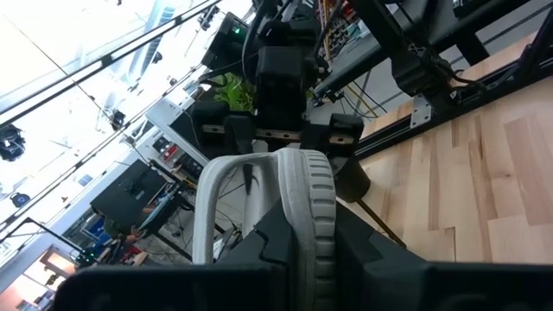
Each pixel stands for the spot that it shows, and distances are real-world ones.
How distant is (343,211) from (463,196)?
1.516ft

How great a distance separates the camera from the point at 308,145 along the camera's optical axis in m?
0.289

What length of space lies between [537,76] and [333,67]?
0.734 meters

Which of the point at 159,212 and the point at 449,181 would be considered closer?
the point at 449,181

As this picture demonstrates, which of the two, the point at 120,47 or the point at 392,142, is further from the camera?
the point at 120,47

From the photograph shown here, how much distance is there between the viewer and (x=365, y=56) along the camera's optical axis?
0.953 metres

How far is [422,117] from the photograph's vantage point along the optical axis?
0.656 m

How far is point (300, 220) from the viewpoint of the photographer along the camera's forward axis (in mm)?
86

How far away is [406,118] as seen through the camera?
72.3 centimetres

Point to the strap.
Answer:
(211,203)

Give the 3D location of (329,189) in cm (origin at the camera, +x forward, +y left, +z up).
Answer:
(9.4, -1.7, -1.1)

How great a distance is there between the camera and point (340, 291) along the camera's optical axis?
78mm

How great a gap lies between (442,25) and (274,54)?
0.788 metres

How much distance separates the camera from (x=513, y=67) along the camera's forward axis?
0.524m

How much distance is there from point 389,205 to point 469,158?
169mm

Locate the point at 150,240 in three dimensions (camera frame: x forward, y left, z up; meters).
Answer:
(3.103, 1.428, -0.918)

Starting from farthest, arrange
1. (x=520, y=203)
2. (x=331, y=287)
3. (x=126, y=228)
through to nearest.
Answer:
(x=126, y=228) → (x=520, y=203) → (x=331, y=287)

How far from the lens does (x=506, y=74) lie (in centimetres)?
53.5
